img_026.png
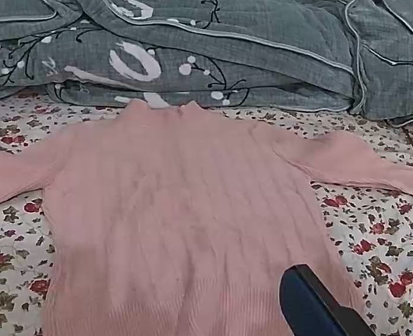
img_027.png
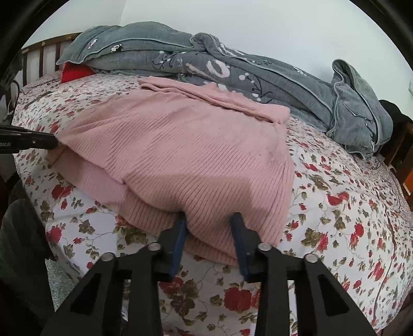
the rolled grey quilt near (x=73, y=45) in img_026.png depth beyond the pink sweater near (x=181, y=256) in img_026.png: 21 cm.
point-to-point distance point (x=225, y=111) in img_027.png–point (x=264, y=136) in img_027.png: 12 cm.
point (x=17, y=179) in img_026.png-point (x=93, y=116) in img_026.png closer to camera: Point (x=17, y=179) in img_026.png.
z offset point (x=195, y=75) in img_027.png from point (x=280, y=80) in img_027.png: 9 cm.
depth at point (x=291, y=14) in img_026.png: 71 cm.
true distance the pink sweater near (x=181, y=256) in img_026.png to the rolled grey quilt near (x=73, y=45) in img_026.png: 43 cm.
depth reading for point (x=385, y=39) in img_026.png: 66 cm.
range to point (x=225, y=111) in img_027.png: 29 cm.
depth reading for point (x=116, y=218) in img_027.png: 12 cm.
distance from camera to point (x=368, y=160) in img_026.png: 56 cm.
